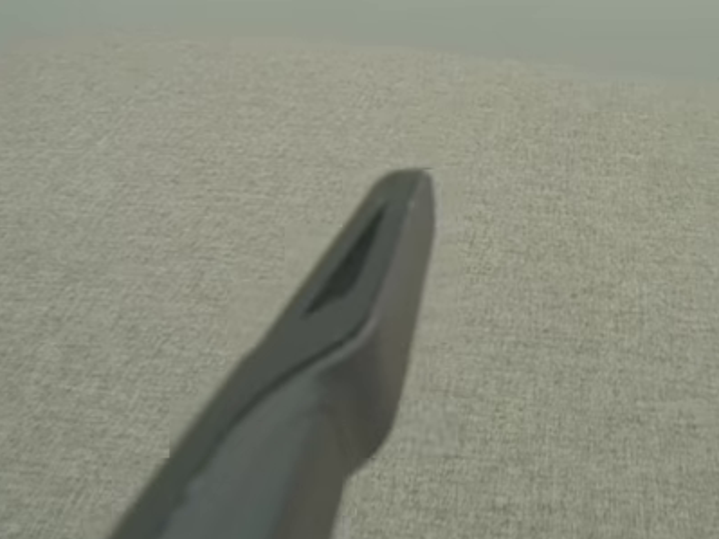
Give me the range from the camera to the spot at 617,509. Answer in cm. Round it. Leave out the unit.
23
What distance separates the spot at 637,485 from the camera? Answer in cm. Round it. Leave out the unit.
24
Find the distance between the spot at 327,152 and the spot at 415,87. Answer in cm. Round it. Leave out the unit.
8
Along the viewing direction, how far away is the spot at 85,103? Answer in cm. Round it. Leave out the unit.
43
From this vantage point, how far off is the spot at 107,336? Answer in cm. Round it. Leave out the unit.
30
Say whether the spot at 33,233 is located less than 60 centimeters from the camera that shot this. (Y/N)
Y
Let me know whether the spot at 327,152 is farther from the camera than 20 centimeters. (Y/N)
Y
